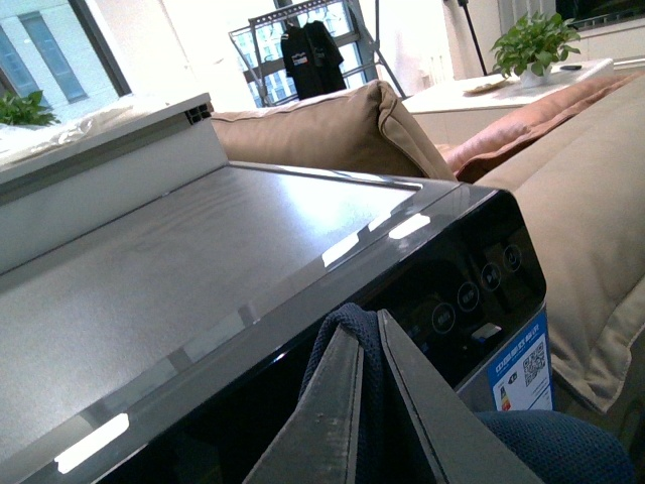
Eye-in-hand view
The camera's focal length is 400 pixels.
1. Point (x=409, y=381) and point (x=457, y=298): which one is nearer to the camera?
point (x=409, y=381)
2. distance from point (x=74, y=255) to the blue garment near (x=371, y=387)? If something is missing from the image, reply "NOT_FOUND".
~55.5 centimetres
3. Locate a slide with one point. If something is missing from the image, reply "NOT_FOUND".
NOT_FOUND
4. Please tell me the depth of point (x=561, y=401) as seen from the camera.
~34.2 centimetres
